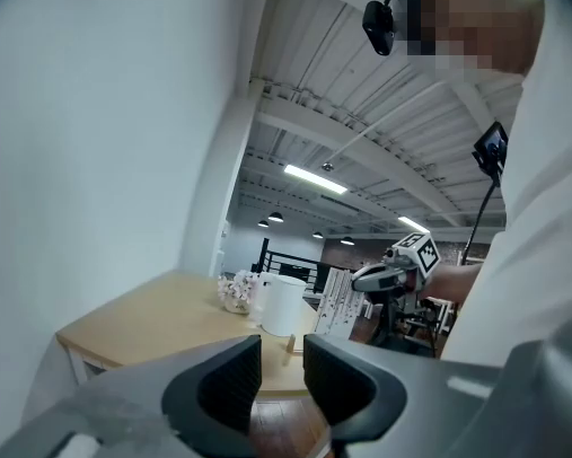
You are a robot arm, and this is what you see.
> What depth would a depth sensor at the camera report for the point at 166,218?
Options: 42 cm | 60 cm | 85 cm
85 cm
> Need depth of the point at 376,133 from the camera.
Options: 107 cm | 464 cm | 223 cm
223 cm
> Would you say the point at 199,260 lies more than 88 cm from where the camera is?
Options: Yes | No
Yes
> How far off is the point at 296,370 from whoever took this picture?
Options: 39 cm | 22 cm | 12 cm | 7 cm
39 cm
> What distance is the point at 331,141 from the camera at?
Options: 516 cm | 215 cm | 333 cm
215 cm
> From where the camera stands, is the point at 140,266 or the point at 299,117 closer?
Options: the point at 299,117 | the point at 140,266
the point at 140,266
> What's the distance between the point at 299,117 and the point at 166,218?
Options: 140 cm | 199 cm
199 cm
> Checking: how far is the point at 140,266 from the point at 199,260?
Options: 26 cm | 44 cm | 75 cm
75 cm
